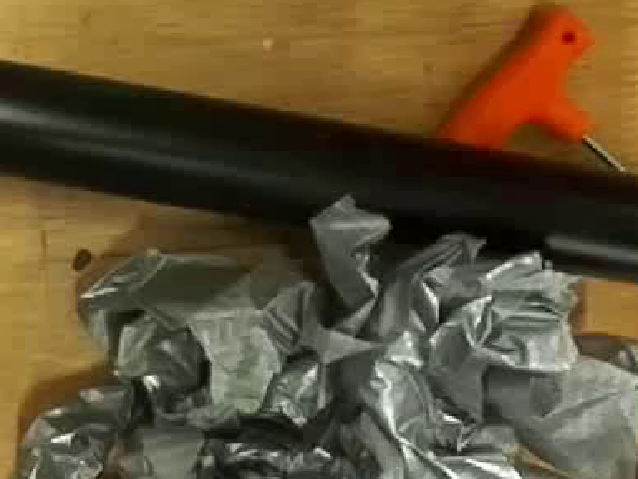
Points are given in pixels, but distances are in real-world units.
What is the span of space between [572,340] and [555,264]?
0.090 feet

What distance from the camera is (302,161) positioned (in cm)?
29.7

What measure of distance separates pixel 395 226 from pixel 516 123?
2.14 inches

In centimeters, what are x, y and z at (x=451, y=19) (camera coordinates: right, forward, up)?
(3.3, 33.9, 5.8)

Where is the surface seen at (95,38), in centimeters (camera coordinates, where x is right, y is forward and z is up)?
(-5.8, 31.8, 5.3)

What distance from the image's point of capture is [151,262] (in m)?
0.32

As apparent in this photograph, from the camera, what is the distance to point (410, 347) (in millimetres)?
296

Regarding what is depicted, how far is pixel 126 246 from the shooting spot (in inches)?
12.91

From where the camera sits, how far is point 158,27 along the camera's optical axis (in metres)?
0.32

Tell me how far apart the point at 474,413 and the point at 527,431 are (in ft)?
0.05

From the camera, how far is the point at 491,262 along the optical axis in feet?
0.98

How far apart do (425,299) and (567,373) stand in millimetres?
43

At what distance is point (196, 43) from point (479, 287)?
0.320ft

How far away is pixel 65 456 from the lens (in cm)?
31.4

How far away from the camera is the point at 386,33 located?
0.34 meters

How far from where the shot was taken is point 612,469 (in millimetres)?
312

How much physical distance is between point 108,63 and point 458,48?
0.09 metres

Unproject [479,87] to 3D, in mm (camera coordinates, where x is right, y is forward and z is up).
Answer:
(41, 339, 40)
